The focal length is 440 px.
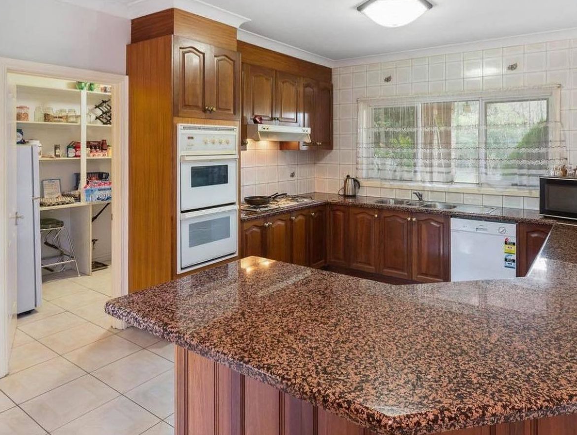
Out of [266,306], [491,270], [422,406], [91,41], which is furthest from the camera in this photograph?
[491,270]

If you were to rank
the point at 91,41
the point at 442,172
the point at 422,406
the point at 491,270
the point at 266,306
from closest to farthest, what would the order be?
the point at 422,406
the point at 266,306
the point at 91,41
the point at 491,270
the point at 442,172

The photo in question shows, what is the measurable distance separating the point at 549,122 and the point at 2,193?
4104mm

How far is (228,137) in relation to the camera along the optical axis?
3383 mm

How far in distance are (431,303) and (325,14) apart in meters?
2.58

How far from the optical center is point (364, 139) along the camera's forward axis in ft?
15.7

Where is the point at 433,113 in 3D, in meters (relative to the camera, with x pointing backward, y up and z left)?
(-4.33, 1.04, -1.47)

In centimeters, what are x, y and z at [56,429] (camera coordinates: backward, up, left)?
(-222, -103, 113)

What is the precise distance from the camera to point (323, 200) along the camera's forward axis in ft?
15.0

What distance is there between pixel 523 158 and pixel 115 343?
3698 mm

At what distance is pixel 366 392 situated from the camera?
33.3 inches

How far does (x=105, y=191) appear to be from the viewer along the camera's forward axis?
16.5ft

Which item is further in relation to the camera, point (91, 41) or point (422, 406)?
point (91, 41)

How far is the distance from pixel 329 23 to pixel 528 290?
8.90 ft

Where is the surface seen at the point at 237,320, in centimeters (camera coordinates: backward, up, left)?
(-123, -29, 14)

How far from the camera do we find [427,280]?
157 inches

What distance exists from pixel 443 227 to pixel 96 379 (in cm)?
289

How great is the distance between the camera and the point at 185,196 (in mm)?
3087

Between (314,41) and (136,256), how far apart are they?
8.04 ft

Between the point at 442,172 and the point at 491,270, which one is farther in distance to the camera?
the point at 442,172

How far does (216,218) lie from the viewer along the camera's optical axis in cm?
334

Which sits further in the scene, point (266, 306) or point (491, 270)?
point (491, 270)

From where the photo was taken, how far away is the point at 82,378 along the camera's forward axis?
2.72 meters
